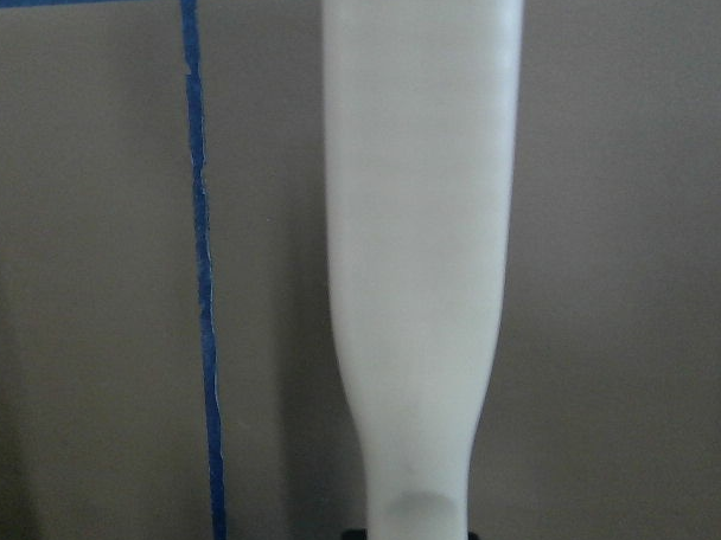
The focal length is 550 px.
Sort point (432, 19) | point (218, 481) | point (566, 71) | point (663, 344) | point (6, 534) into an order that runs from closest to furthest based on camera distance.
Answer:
point (432, 19), point (566, 71), point (663, 344), point (218, 481), point (6, 534)

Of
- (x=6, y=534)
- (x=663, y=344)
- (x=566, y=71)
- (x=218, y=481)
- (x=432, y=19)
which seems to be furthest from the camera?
(x=6, y=534)

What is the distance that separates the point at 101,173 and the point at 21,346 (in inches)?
5.08

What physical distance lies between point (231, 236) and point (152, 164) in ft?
0.21

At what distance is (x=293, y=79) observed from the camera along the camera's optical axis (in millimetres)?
317

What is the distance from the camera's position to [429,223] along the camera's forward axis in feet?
0.38

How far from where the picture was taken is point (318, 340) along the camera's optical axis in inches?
13.49

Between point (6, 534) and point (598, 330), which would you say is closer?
point (598, 330)

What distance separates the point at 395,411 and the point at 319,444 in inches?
9.75

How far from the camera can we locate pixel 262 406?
354mm

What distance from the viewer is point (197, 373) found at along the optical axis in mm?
353

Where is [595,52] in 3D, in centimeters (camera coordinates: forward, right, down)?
(29.8, 12.8, -11.9)

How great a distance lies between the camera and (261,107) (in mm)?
321

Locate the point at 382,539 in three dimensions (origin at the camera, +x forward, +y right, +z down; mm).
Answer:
(129, 5, 63)

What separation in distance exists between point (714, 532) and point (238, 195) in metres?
0.36

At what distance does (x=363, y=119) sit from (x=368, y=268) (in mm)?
32

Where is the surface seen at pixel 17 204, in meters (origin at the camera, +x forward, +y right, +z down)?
(0.344, -0.215, -0.041)

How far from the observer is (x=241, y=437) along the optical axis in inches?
14.13

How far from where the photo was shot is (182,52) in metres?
0.32

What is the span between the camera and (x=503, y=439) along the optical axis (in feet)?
1.12

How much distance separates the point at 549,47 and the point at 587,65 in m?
0.02

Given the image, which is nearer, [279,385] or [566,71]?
[566,71]

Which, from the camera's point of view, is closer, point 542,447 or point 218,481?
point 542,447
